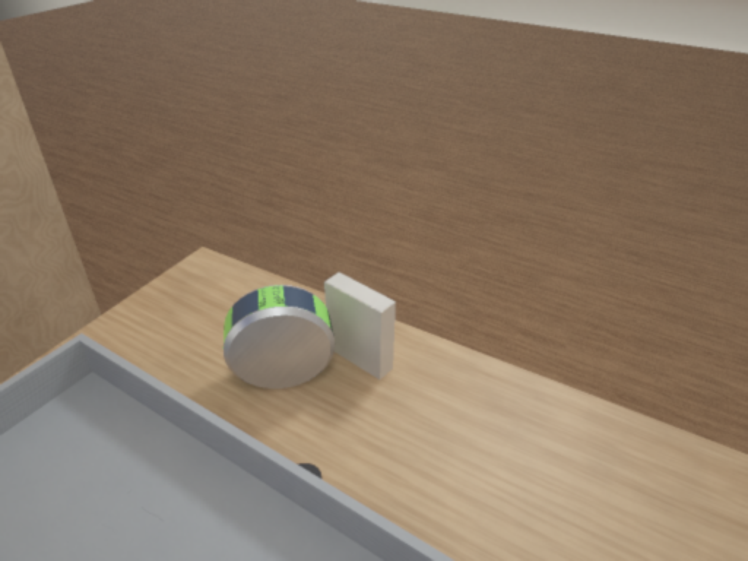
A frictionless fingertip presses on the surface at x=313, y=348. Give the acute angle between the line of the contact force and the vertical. 90 deg
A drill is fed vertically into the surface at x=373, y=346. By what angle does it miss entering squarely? 90 deg
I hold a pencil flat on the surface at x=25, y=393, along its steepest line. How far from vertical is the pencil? 0 deg
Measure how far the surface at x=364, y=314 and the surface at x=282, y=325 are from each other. 6.4 cm
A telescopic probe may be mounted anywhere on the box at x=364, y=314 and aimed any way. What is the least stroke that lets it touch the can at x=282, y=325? 0.6 cm
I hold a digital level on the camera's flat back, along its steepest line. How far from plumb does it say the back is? 37 deg
